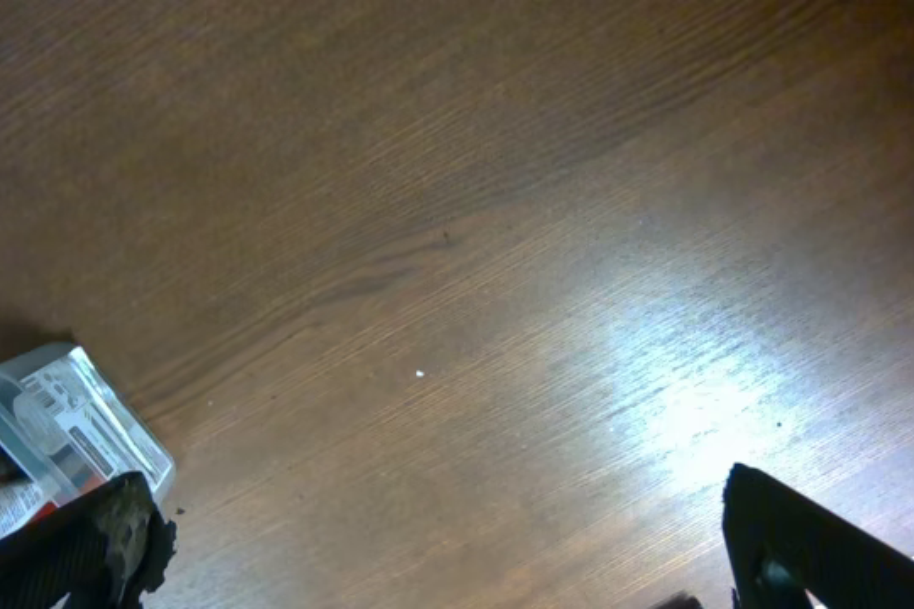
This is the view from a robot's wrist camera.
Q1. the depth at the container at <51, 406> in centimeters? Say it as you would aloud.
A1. twenty-seven centimetres

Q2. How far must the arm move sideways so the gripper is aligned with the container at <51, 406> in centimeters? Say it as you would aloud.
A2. left: nineteen centimetres

